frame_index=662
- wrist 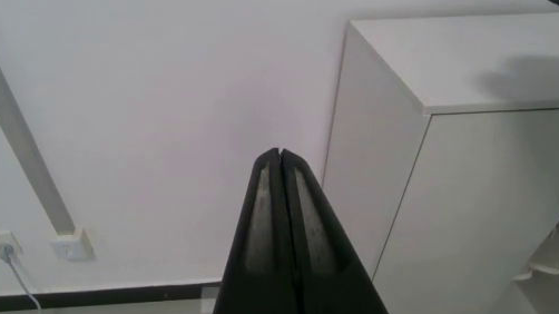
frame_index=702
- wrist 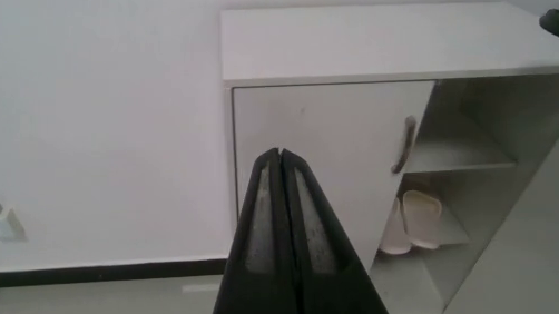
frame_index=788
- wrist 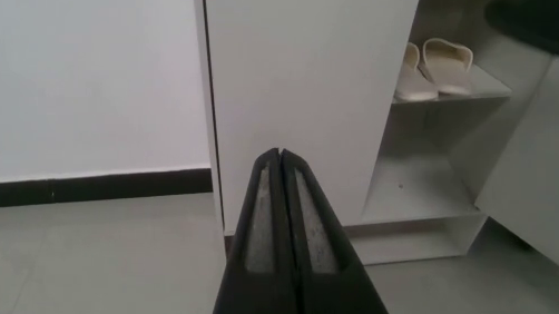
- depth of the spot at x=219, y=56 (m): 0.404
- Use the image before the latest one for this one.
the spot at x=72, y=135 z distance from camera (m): 0.704
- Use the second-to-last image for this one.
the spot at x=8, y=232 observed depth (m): 0.811
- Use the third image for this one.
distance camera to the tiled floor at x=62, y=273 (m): 0.682
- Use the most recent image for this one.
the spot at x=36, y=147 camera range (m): 0.728
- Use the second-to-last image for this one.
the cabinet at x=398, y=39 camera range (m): 0.503
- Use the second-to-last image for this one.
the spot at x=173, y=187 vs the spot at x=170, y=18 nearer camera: spot at x=170, y=18
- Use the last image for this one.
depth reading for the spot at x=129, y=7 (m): 0.609
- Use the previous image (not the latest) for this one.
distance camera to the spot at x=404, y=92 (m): 0.435
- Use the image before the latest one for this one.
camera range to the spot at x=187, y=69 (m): 0.659
